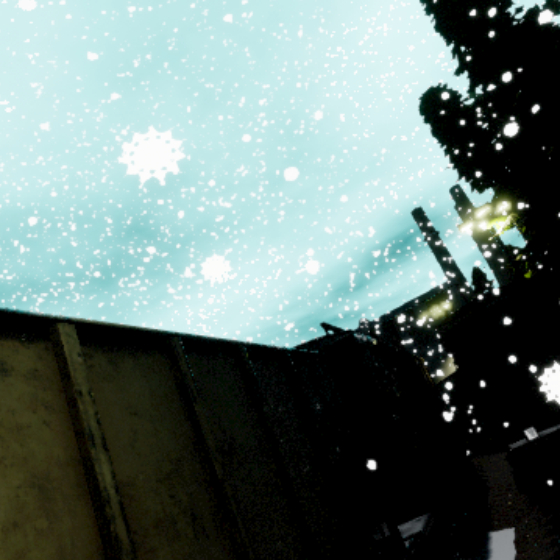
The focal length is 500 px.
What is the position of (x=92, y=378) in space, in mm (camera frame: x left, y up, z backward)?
(1214, -637, -3312)

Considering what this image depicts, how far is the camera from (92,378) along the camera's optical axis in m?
3.31

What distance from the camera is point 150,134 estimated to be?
1031 mm

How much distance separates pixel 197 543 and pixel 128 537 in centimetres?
70

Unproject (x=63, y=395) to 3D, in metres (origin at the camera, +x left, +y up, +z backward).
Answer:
(1.29, -0.68, -3.03)

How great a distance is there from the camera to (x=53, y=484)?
268 centimetres

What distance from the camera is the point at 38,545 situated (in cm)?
244

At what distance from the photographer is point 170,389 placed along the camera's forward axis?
13.1 ft

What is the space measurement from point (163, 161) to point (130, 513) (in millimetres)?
2661

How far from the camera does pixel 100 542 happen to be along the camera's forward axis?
2743mm

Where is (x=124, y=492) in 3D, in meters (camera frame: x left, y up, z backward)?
(0.93, -1.27, -3.05)

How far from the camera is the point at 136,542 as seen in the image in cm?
295

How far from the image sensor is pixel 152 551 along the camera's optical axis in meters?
3.01

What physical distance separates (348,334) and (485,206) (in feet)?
48.3

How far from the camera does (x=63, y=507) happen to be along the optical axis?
266 centimetres
